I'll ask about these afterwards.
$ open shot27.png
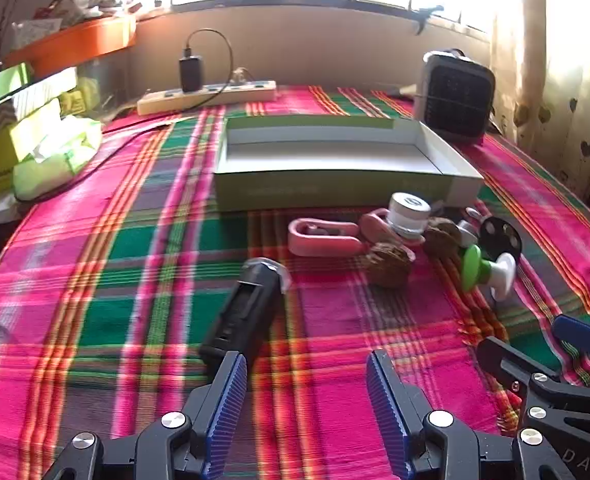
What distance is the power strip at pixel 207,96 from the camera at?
around 498 millimeters
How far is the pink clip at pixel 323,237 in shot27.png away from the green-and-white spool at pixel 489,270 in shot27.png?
around 112 millimeters
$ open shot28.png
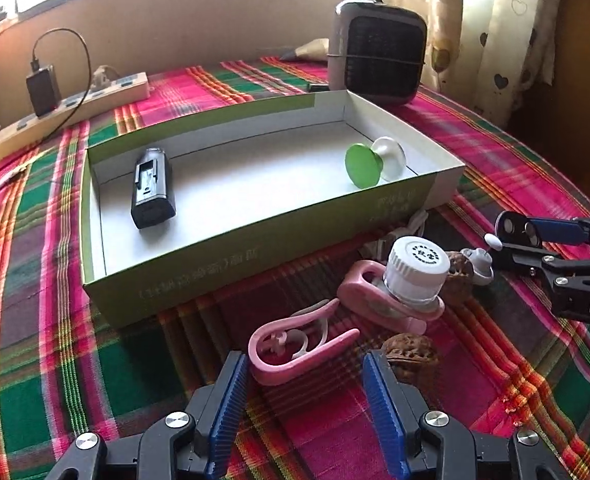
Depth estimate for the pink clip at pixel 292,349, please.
around 126 millimeters
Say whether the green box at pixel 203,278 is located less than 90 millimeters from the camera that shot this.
no
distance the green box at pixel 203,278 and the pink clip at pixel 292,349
around 52 millimeters
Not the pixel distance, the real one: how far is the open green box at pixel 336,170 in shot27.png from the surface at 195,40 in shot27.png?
around 602 millimeters
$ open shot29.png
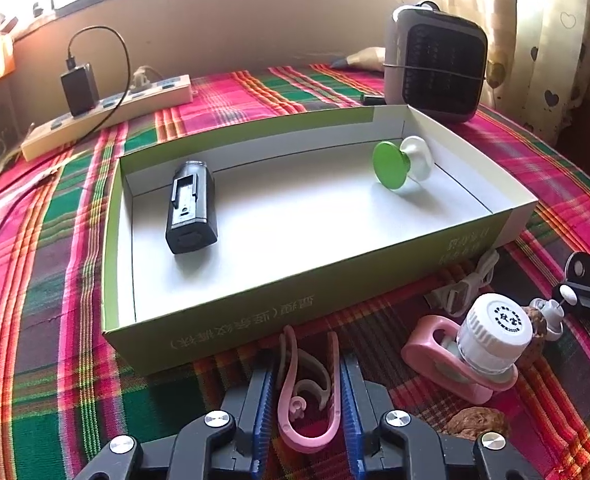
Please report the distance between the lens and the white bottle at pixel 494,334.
around 86 millimeters
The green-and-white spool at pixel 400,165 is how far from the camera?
around 193 millimeters
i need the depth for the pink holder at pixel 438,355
around 104 millimeters
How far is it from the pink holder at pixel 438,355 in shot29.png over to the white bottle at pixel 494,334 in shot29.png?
around 25 millimeters
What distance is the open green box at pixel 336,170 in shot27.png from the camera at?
around 236 millimeters
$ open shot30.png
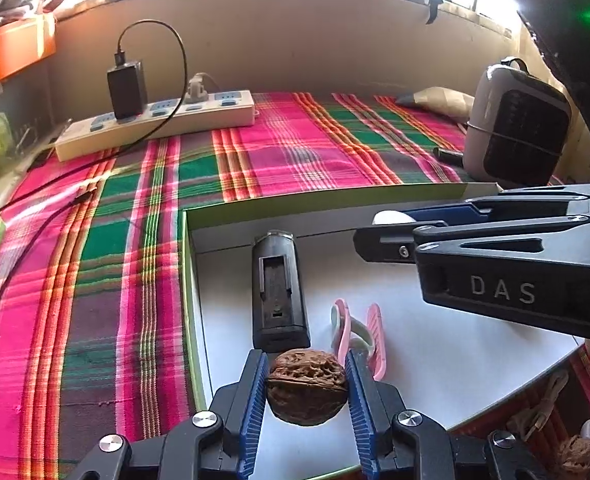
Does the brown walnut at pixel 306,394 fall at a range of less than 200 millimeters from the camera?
yes
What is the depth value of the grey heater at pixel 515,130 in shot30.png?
around 239 millimeters
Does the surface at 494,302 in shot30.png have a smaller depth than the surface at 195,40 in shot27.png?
yes
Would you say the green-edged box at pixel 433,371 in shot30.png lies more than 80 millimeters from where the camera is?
yes
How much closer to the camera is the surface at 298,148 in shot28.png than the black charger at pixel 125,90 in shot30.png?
46 millimeters
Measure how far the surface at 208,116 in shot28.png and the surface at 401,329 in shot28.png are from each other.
around 207 millimeters
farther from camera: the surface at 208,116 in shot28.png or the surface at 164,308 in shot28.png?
the surface at 208,116 in shot28.png
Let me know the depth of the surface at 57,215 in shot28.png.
around 194 millimeters
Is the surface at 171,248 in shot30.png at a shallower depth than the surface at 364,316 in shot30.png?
no
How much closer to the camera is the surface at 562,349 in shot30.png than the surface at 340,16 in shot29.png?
366 millimeters
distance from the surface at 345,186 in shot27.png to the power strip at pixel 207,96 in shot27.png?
around 379 millimeters
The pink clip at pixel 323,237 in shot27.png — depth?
around 203 millimeters
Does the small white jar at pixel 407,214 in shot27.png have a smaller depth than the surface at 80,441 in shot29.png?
no
